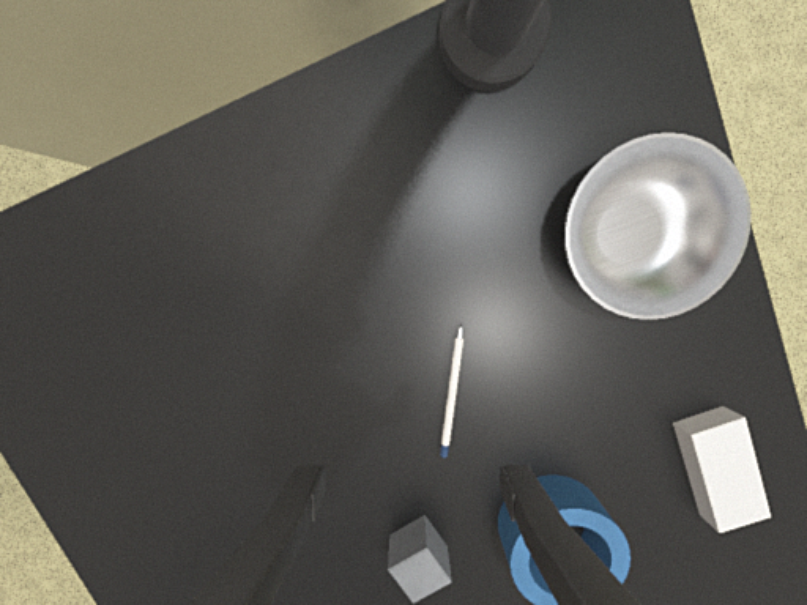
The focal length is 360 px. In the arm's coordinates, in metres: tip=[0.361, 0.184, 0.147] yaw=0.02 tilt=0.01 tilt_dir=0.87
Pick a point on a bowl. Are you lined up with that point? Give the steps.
Bowl: pixel (658, 226)
Spot straight below the gripper: (409, 336)
Error right in the picture ≈ 0.226 m
Error up in the picture ≈ 0.102 m
Picture right, in the arm's axes = (cos(yaw), sin(yaw)) = (cos(0.02), sin(0.02)) = (1.000, 0.020)
Picture up, in the arm's axes = (-sin(yaw), cos(yaw)) = (-0.020, 1.000)
Move = error right × picture right + error up × picture up = 0.226 × (1.000, 0.020) + 0.102 × (-0.020, 1.000) = (0.224, 0.107) m
Target = tip + move = (0.361, 0.184) + (0.224, 0.107) = (0.585, 0.291) m
Distance to move = √(0.224² + 0.107²) = 0.248 m
Lined up (within 0.02 m)? 0.248 ≥ 0.02, so no
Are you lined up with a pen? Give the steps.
Pen: pixel (451, 393)
Spot straight below the gripper: (409, 336)
Error right in the picture ≈ 0.040 m
Error up in the picture ≈ -0.055 m
Picture right, in the arm's axes = (cos(yaw), sin(yaw)) = (cos(0.02), sin(0.02)) = (1.000, 0.020)
Picture up, in the arm's axes = (-sin(yaw), cos(yaw)) = (-0.020, 1.000)
Move = error right × picture right + error up × picture up = 0.040 × (1.000, 0.020) + (-0.055) × (-0.020, 1.000) = (0.041, -0.054) m
Target = tip + move = (0.361, 0.184) + (0.041, -0.054) = (0.402, 0.130) m
Distance to move = √(0.041² + (-0.054)²) = 0.068 m
Lined up (within 0.02 m)? 0.068 ≥ 0.02, so no
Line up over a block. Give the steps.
Block: pixel (418, 560)
Spot straight below the gripper: (409, 336)
Error right in the picture ≈ 0.006 m
Error up in the picture ≈ -0.204 m
Picture right, in the arm's axes = (cos(yaw), sin(yaw)) = (cos(0.02), sin(0.02)) = (1.000, 0.020)
Picture up, in the arm's axes = (-sin(yaw), cos(yaw)) = (-0.020, 1.000)
Move = error right × picture right + error up × picture up = 0.006 × (1.000, 0.020) + (-0.204) × (-0.020, 1.000) = (0.010, -0.204) m
Target = tip + move = (0.361, 0.184) + (0.010, -0.204) = (0.371, -0.020) m
Distance to move = √(0.010² + (-0.204)²) = 0.204 m
Lined up before moving (within 0.02 m)? 0.204 ≥ 0.02, so no
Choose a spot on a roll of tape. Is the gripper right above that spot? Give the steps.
Roll of tape: pixel (576, 514)
Spot straight below the gripper: (409, 336)
Error right in the picture ≈ 0.148 m
Error up in the picture ≈ -0.153 m
Picture right, in the arm's axes = (cos(yaw), sin(yaw)) = (cos(0.02), sin(0.02)) = (1.000, 0.020)
Picture up, in the arm's axes = (-sin(yaw), cos(yaw)) = (-0.020, 1.000)
Move = error right × picture right + error up × picture up = 0.148 × (1.000, 0.020) + (-0.153) × (-0.020, 1.000) = (0.151, -0.150) m
Target = tip + move = (0.361, 0.184) + (0.151, -0.150) = (0.512, 0.034) m
Distance to move = √(0.151² + (-0.150)²) = 0.213 m
Lined up (within 0.02 m)? 0.213 ≥ 0.02, so no
